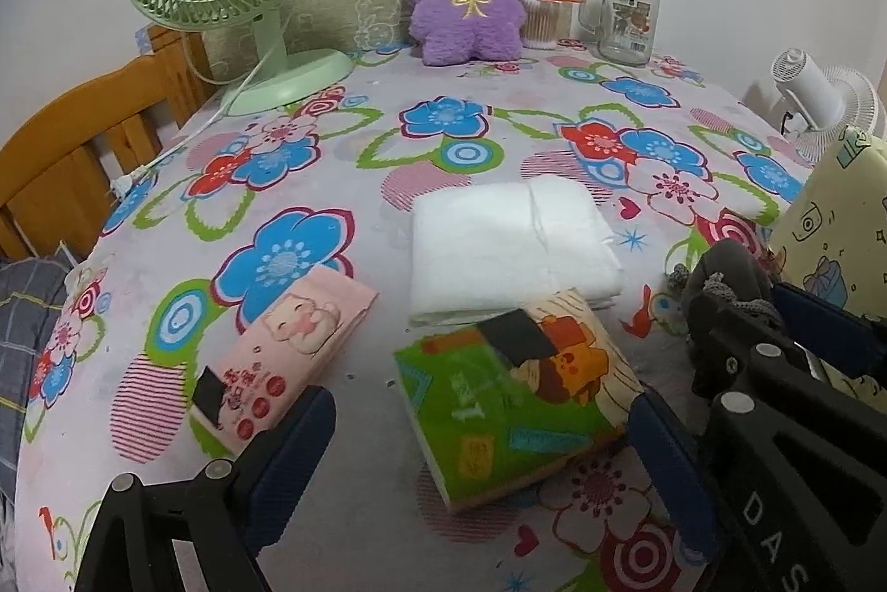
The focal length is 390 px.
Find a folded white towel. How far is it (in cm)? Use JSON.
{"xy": [512, 246], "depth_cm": 15.7}
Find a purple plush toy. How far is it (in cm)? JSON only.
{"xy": [461, 2], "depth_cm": 34.3}
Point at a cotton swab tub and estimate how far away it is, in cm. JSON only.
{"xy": [542, 24], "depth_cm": 41.8}
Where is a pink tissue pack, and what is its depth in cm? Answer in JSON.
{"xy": [288, 353], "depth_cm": 13.8}
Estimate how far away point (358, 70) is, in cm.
39.2
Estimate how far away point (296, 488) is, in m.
0.078
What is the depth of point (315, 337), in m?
0.144
